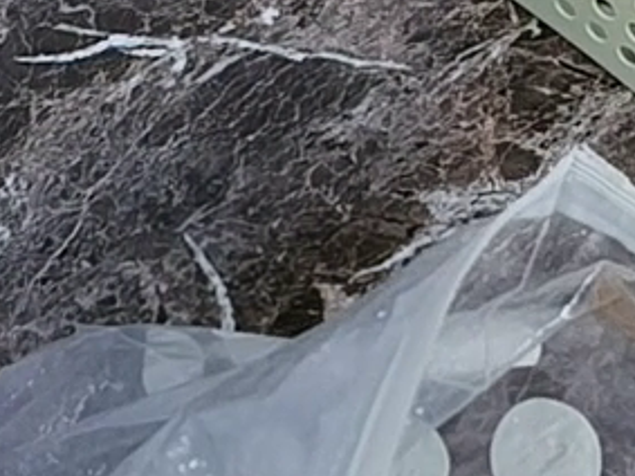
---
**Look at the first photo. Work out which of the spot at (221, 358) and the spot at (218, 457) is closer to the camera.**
the spot at (218, 457)

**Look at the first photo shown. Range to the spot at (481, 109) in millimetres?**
approx. 287 millimeters

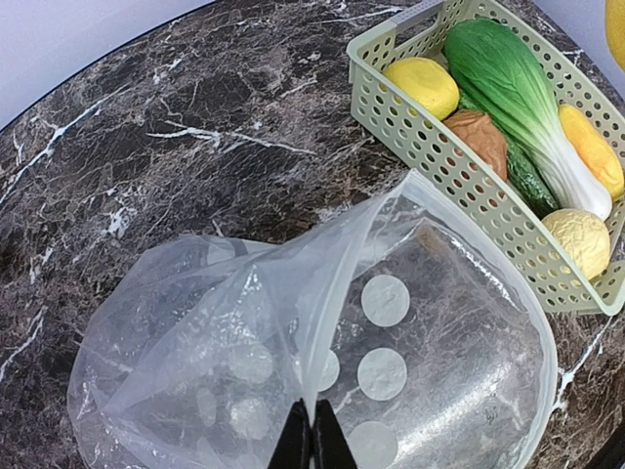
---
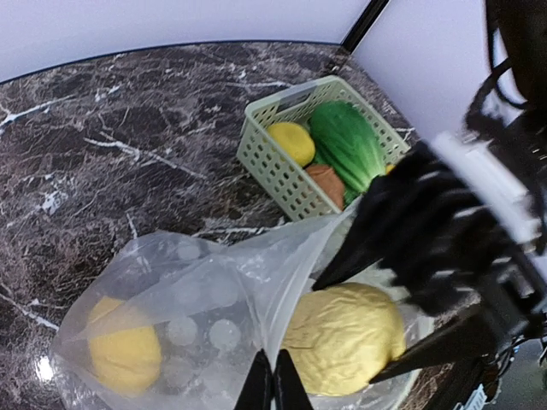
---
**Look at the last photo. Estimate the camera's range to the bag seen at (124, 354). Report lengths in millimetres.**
approx. 189 millimeters

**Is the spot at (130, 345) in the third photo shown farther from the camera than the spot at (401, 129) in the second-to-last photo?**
no

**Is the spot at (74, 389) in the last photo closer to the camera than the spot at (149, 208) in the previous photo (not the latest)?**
yes

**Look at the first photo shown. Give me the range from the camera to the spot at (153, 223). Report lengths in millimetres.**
approx. 287 millimeters

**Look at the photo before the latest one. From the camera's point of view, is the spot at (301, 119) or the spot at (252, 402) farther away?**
the spot at (301, 119)

